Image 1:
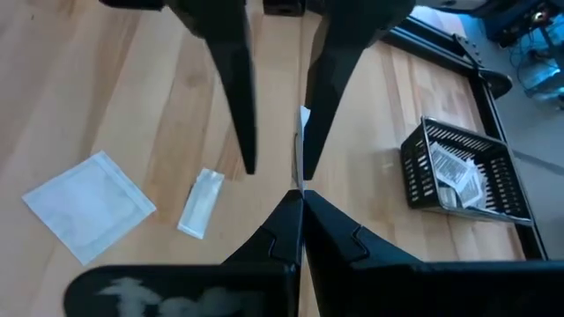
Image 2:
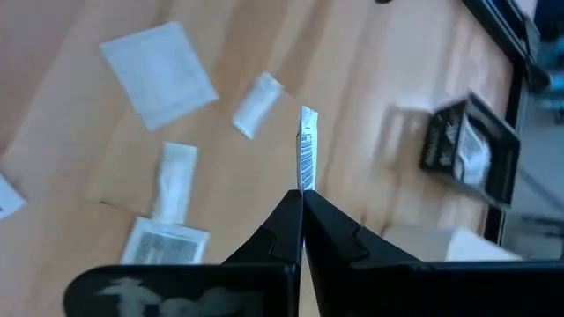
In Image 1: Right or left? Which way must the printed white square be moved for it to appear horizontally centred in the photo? right
